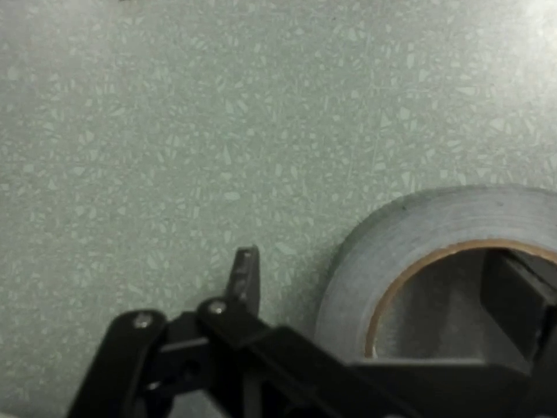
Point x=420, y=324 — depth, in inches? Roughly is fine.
Somewhere near 8 inches.
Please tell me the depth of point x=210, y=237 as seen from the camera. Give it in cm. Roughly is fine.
Close to 21 centimetres.
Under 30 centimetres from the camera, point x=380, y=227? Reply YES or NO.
YES
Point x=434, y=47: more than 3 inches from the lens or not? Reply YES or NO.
YES
